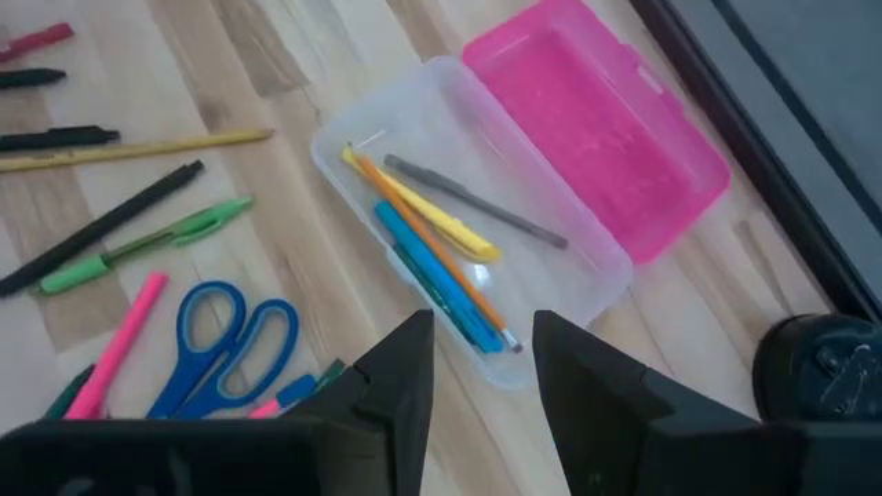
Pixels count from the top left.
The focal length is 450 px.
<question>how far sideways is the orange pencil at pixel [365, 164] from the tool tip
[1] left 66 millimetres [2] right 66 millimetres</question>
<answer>[1] left 66 millimetres</answer>
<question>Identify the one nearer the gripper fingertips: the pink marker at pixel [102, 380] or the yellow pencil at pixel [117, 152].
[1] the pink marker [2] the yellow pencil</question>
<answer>[1] the pink marker</answer>
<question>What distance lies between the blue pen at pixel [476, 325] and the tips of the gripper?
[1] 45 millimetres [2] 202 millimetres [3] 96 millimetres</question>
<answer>[2] 202 millimetres</answer>
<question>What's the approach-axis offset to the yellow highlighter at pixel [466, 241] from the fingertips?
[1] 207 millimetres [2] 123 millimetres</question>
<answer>[1] 207 millimetres</answer>
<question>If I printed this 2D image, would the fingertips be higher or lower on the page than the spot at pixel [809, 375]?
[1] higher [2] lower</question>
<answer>[1] higher</answer>
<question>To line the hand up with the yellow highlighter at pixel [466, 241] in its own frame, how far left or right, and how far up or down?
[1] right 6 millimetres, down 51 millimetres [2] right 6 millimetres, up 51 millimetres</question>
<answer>[1] right 6 millimetres, down 51 millimetres</answer>
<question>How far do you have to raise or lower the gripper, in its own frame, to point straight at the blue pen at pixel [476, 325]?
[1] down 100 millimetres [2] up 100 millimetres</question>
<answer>[1] down 100 millimetres</answer>
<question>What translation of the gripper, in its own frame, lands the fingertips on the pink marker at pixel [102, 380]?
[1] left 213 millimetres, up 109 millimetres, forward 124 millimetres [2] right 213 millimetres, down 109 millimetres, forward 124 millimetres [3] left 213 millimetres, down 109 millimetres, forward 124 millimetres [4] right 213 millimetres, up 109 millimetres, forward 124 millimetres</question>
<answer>[3] left 213 millimetres, down 109 millimetres, forward 124 millimetres</answer>
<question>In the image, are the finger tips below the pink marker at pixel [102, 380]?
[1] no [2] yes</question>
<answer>[1] no</answer>
